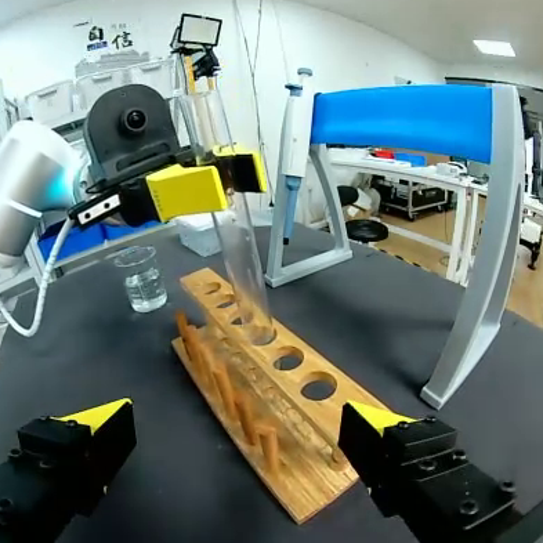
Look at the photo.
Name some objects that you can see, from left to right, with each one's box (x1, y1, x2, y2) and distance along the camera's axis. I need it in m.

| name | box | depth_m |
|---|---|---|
| white plastic box | [26, 80, 73, 123] | 1.127 |
| blue storage bin | [39, 224, 105, 261] | 1.532 |
| blue storage bin | [101, 221, 159, 240] | 1.598 |
| glass beaker | [113, 246, 167, 312] | 0.407 |
| wooden test tube rack | [173, 269, 384, 524] | 0.238 |
| white table | [329, 149, 486, 285] | 1.401 |
| black stool | [337, 185, 388, 245] | 1.674 |

